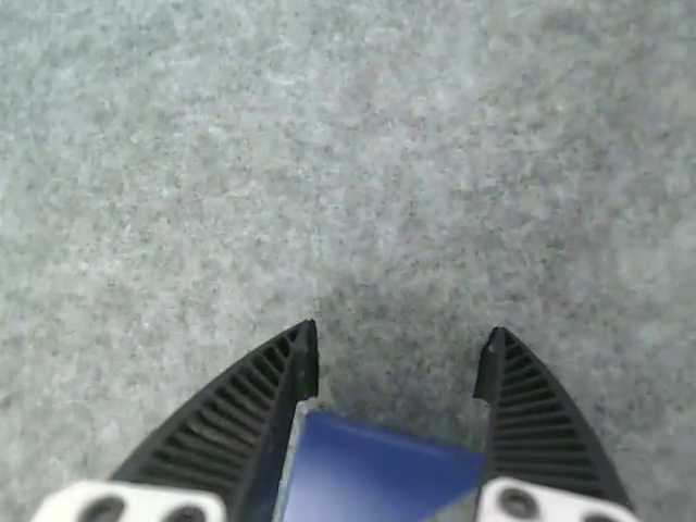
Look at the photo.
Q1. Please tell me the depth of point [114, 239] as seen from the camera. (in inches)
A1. 6

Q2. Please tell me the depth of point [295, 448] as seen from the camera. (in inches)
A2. 5

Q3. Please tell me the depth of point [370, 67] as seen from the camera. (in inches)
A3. 5

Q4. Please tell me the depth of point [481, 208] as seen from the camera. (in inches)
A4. 5

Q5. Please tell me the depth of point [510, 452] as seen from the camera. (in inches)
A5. 3

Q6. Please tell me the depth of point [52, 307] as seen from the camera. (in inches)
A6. 6

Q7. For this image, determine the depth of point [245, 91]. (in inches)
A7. 6

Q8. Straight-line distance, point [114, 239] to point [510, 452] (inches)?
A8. 5

